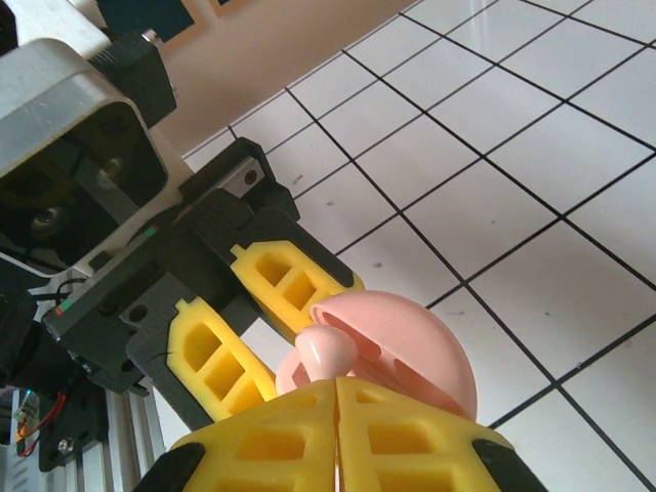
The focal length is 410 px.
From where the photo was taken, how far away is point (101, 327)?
0.418 feet

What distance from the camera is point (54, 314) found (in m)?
0.125

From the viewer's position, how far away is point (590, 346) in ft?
0.927

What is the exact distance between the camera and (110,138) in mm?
88

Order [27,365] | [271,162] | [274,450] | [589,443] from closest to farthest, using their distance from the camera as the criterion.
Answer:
[274,450], [589,443], [27,365], [271,162]

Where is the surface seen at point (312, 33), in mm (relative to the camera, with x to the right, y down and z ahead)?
(-24, -338, 626)

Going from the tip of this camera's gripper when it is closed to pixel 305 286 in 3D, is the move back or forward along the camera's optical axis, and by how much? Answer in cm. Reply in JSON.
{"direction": "forward", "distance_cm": 3.4}

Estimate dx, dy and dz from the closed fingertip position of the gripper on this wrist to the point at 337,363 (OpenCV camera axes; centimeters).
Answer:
(0.0, -0.8, 0.2)

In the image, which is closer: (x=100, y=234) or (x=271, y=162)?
(x=100, y=234)

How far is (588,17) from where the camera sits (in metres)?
0.451

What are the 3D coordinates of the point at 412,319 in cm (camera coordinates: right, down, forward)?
(2.0, 1.6, 9.4)

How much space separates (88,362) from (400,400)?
11.8cm

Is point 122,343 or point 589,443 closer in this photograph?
point 122,343

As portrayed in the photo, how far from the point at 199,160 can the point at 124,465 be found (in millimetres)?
384

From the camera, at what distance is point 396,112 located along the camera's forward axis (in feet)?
1.576

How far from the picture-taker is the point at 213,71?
1.971 feet

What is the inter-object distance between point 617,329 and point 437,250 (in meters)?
0.146

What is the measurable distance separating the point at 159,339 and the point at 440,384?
79 mm

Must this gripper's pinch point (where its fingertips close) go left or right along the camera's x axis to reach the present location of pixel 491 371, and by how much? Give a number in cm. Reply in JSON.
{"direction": "right", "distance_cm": 11.9}

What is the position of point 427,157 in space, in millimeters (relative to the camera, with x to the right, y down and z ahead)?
(106, -98, 427)

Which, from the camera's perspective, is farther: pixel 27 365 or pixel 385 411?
pixel 27 365

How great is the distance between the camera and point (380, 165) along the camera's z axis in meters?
0.444

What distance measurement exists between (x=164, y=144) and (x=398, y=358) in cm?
10.2

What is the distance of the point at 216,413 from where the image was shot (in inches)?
4.33

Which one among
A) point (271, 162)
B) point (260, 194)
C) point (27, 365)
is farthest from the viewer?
point (271, 162)

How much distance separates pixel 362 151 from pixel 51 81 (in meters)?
0.405

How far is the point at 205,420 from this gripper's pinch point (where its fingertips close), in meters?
0.041
